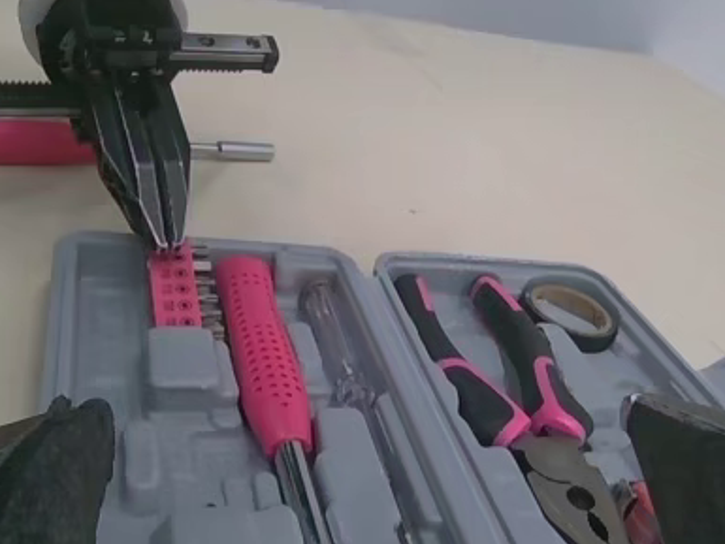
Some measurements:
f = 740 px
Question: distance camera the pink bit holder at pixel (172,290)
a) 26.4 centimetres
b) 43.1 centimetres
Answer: a

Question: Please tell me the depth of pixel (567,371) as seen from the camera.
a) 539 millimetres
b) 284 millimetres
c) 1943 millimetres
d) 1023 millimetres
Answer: b

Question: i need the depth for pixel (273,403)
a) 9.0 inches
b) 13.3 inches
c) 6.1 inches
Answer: a

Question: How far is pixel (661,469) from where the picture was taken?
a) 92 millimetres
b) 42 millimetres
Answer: a

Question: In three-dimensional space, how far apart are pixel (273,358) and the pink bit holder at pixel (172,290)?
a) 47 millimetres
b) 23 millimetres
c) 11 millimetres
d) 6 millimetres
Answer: a

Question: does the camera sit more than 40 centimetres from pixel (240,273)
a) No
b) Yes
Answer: a

